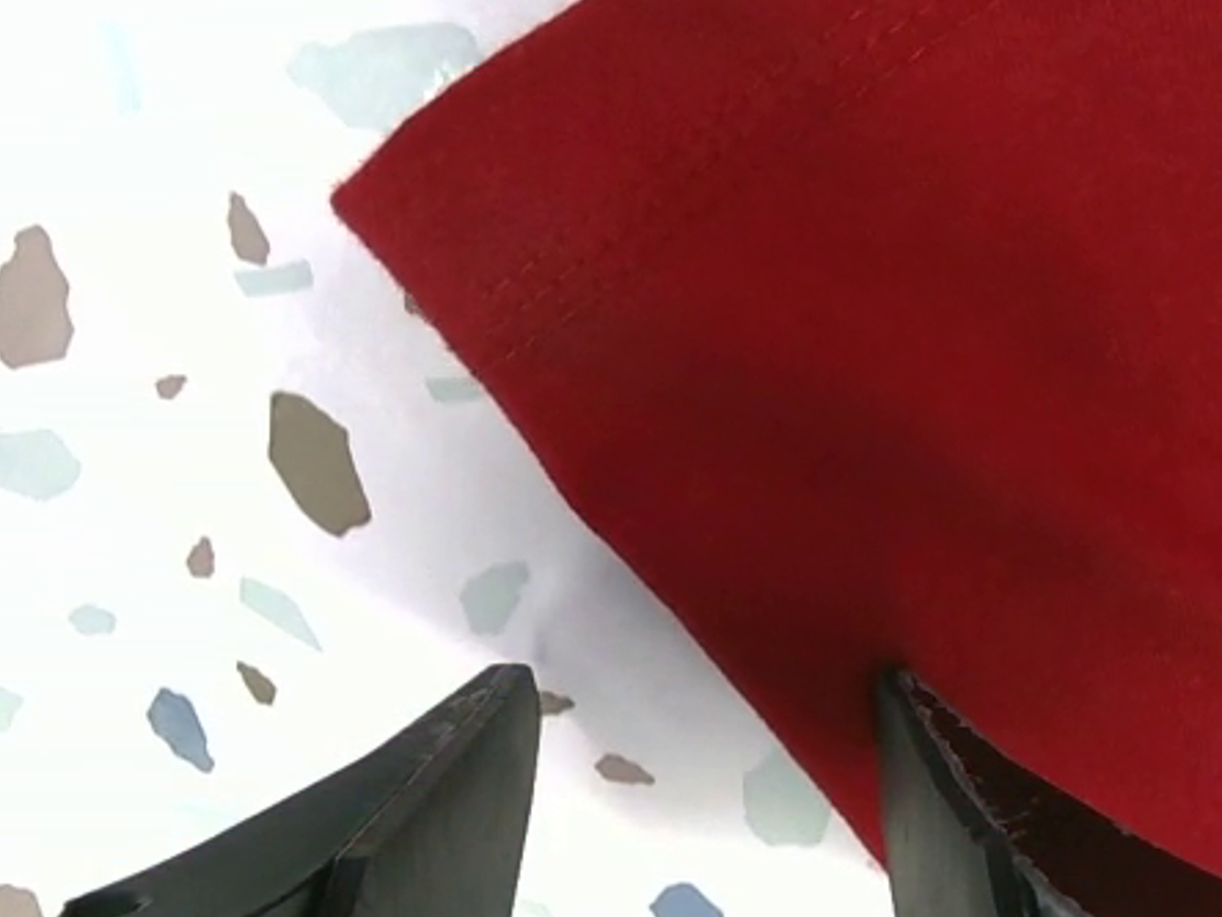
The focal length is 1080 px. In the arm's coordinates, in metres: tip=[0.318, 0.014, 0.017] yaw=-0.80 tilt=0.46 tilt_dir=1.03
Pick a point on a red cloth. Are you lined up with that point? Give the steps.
Red cloth: at (1047, 273)
Spot straight below the gripper: (707, 673)
Error right in the picture ≈ 0.041 m
Error up in the picture ≈ 0.058 m
Picture right, in the arm's axes = (cos(yaw), sin(yaw)) = (cos(-0.80), sin(-0.80)) = (0.697, -0.717)
Picture up, in the arm's axes = (-sin(yaw), cos(yaw)) = (0.717, 0.697)
Move = error right × picture right + error up × picture up = 0.041 × (0.697, -0.717) + 0.058 × (0.717, 0.697) = (0.070, 0.011) m
Goal = tip + move = (0.318, 0.014) + (0.070, 0.011) = (0.388, 0.025) m
Distance to move = √(0.070² + 0.011²) = 0.071 m
Lined up (within 0.02 m)? 0.071 ≥ 0.02, so no
